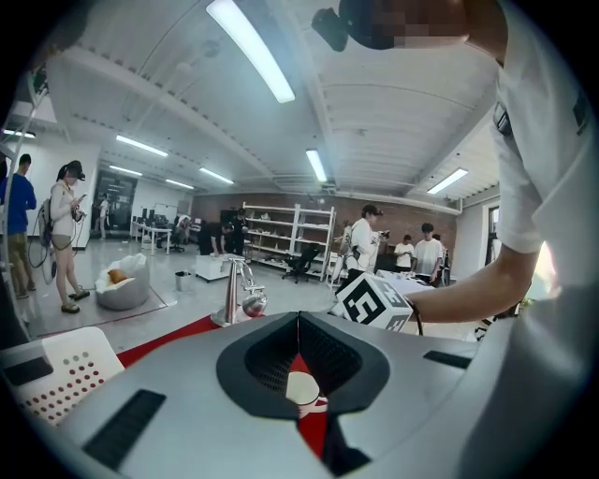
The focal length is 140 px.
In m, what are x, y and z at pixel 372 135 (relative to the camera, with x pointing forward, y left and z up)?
(1.848, -1.222, 1.767)

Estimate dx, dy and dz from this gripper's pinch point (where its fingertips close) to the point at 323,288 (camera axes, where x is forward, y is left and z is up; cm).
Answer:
(325.4, -62.2, -109.1)

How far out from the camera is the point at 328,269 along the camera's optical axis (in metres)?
3.73

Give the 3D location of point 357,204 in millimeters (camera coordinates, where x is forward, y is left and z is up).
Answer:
(4055, -1805, 1154)

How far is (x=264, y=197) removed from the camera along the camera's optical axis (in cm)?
475.9

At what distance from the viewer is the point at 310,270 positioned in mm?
3990

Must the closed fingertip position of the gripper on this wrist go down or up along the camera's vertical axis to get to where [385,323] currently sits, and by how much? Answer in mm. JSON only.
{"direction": "down", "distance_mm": 37}

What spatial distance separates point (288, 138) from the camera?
2.38m

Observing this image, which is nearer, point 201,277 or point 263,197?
point 201,277

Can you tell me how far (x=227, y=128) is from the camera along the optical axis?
2102 mm

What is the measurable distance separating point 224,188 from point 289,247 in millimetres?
3447

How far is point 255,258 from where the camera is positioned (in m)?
4.46

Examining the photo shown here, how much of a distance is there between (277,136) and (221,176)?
7.601ft

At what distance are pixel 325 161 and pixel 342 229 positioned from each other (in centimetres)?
203.6

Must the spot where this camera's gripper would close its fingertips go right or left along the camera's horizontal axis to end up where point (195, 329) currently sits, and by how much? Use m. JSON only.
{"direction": "left", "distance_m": 0.363}

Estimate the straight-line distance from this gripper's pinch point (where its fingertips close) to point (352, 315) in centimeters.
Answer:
9.9

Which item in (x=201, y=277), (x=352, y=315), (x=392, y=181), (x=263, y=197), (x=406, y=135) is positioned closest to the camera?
(x=352, y=315)

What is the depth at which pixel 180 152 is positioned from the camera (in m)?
2.82

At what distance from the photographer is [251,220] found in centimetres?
463.5

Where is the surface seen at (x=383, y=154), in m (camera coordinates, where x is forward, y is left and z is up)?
(2.267, -1.671, 1.714)

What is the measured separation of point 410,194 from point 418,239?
1.36 m

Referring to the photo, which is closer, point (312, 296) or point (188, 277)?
point (188, 277)

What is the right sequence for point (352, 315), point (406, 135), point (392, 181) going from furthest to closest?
1. point (392, 181)
2. point (406, 135)
3. point (352, 315)

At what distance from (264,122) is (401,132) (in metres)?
2.23

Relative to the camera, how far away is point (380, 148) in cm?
210.1

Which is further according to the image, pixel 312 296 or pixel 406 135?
pixel 312 296

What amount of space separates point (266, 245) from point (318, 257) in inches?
68.25
